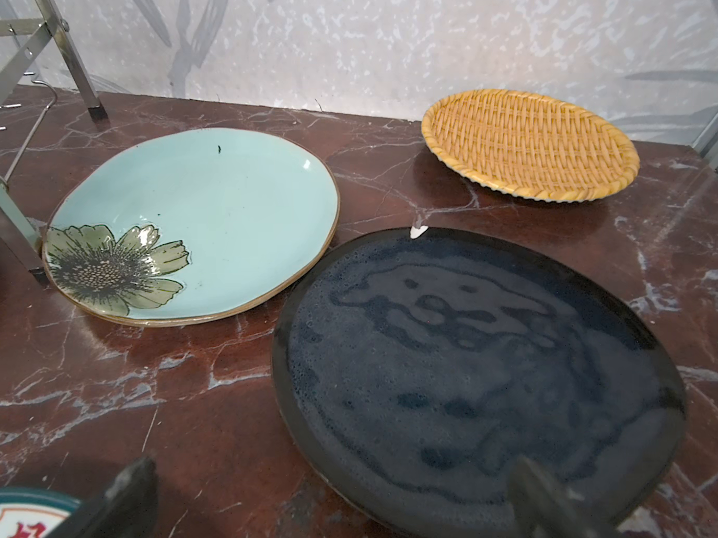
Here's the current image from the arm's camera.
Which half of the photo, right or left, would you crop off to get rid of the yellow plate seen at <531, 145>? right
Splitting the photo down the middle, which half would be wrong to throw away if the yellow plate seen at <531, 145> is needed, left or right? right
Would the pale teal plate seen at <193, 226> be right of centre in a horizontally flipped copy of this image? yes
